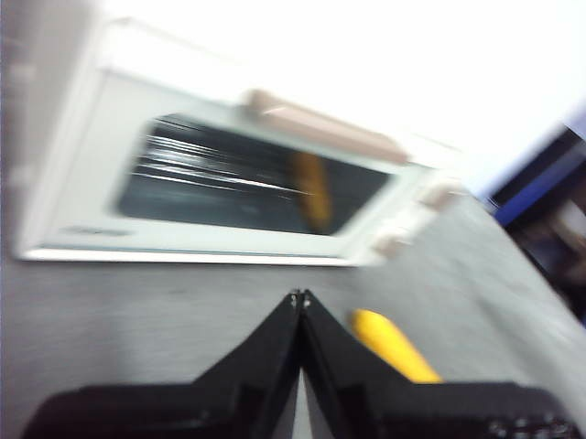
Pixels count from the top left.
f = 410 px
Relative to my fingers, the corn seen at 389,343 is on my right.
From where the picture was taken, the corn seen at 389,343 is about 40.5 centimeters away.
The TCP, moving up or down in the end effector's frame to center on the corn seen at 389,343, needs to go 18.3 centimeters down.
